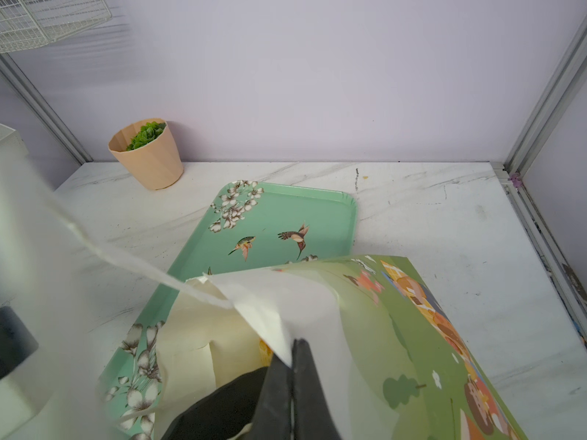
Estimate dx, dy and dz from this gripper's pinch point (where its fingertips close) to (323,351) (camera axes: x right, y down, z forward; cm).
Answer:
(1.5, 0.3, 0.8)

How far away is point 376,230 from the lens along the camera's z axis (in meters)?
0.461

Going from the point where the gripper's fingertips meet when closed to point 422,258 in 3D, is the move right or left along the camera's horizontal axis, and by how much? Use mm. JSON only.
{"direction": "right", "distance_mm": 217}

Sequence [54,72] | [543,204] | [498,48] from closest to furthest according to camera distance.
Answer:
[498,48], [543,204], [54,72]

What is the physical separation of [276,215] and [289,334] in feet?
1.376

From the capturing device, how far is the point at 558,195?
446 mm

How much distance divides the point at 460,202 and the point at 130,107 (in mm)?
796

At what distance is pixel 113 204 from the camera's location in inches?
24.06

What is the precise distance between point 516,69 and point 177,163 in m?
0.719

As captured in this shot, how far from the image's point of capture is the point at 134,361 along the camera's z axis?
14.45 inches

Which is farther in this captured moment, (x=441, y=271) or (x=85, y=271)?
(x=85, y=271)

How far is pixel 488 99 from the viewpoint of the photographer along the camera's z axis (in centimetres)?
47.1

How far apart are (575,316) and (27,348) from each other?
1.862 feet

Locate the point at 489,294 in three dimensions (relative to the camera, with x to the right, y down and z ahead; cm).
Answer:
(28.6, 10.2, 36.8)

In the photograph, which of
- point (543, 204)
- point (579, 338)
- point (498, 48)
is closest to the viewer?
point (579, 338)

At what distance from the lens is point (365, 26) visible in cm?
42.5

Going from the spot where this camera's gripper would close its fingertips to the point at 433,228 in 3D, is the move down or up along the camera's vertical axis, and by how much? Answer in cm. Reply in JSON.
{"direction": "up", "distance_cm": 3.4}

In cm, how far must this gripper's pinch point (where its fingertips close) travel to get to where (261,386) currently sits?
10.2

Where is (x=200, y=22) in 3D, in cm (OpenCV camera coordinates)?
(-17.9, -35.8, 46.3)

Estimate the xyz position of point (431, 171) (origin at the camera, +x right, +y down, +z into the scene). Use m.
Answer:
(0.298, -0.098, 0.536)

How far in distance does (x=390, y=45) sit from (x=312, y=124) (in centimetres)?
20.4

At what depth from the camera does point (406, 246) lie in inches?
17.02

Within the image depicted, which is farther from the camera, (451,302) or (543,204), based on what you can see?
(543,204)

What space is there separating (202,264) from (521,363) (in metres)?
0.479

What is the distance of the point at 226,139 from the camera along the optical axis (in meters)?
0.643

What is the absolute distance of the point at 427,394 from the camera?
146 mm

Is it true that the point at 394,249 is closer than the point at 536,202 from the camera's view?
Yes
